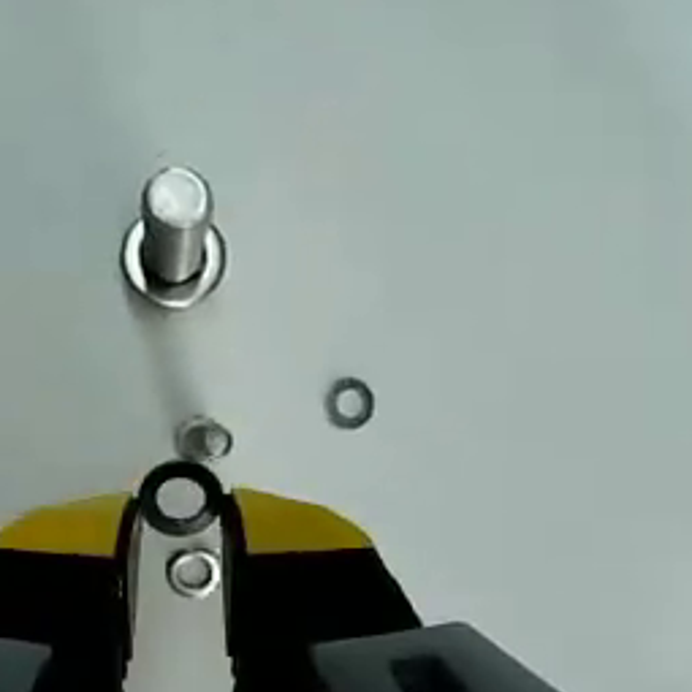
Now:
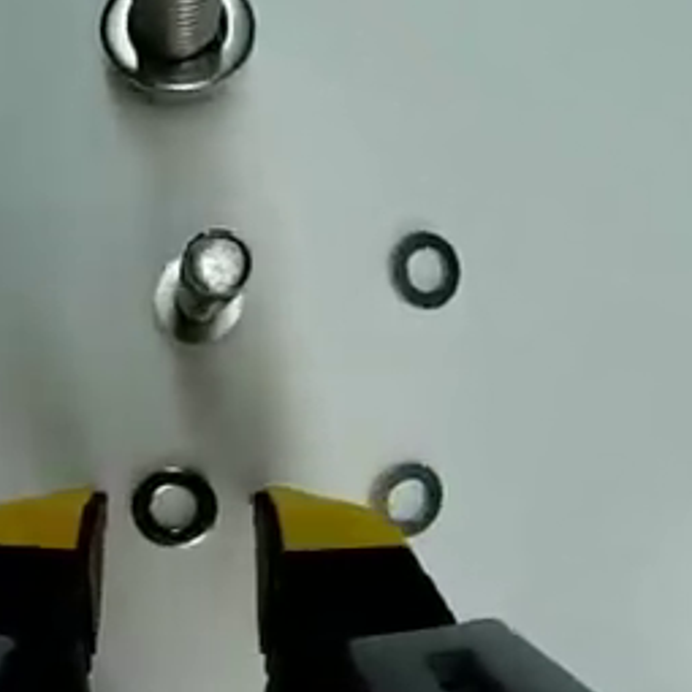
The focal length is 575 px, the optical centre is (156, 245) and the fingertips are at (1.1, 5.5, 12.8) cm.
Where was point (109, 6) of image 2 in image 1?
[122, 240]
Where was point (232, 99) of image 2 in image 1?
[211, 310]
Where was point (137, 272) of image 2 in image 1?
[149, 432]
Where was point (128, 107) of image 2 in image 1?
[136, 310]
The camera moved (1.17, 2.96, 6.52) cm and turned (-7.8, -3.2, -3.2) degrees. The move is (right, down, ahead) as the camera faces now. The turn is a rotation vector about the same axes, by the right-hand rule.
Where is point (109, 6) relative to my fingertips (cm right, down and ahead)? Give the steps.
In image 1: (122, 240)
Lens distortion: too large to triangulate
Depth: about 13.4 cm
Right of the camera: about -1.2 cm
Down from the camera: about -5.9 cm
Offset = (right, down, depth) - fingertips = (-1.2, -5.9, 13.4) - (1.1, 5.5, 12.8) = (-2.3, -11.4, 0.6) cm
Would the fingertips close on that exact spot? no
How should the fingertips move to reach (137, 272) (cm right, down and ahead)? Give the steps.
In image 1: (149, 432)
Lens distortion: too large to triangulate
Depth: about 13.5 cm
Right of the camera = (x - centre x) * depth / focal length = (137 - 156) * 13.5 / 575 = -0.4 cm
Down from the camera = (y - centre y) * depth / focal length = (272 - 245) * 13.5 / 575 = 0.6 cm
Offset = (right, down, depth) - fingertips = (-0.4, 0.6, 13.5) - (1.1, 5.5, 12.8) = (-1.5, -4.9, 0.7) cm
Would the fingertips close on that exact spot? no
